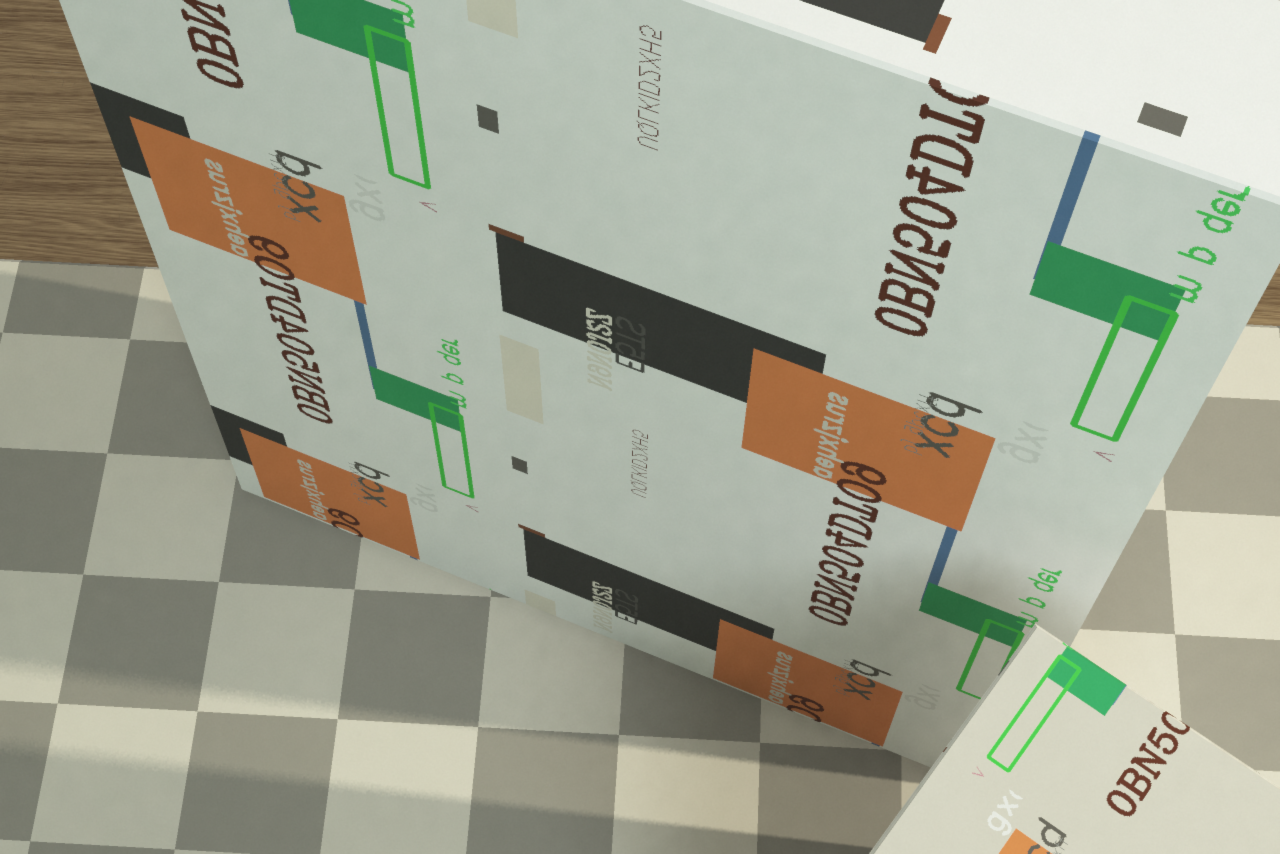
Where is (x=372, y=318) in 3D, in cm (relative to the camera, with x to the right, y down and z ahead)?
(-5.9, -2.4, 44.7)

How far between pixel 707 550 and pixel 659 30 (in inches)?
7.33

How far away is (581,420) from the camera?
0.447 meters

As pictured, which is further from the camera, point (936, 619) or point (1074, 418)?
point (936, 619)

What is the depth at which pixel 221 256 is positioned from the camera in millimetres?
451

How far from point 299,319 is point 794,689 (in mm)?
167

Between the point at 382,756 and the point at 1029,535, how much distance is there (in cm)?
20.9

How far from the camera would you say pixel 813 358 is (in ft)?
1.258

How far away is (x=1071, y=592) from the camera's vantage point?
421 millimetres

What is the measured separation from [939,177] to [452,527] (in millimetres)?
244

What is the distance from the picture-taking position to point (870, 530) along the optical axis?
1.427 ft

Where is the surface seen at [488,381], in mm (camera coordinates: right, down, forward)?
(-34, -10, 450)

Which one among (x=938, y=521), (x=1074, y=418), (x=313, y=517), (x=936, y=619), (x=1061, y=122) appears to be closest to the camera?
(x=1061, y=122)

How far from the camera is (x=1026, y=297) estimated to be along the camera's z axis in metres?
0.338

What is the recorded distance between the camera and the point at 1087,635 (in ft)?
1.831

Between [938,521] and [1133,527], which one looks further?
[938,521]

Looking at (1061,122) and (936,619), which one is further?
(936,619)

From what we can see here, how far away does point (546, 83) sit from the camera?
1.124 feet

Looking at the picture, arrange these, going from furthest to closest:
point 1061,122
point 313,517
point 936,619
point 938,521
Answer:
point 313,517, point 936,619, point 938,521, point 1061,122

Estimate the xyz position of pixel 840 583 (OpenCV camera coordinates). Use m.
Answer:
(0.046, 0.036, 0.464)

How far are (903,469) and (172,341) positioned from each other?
27.4cm

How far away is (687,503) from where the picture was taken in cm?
46.1

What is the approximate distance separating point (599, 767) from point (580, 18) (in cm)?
26.6
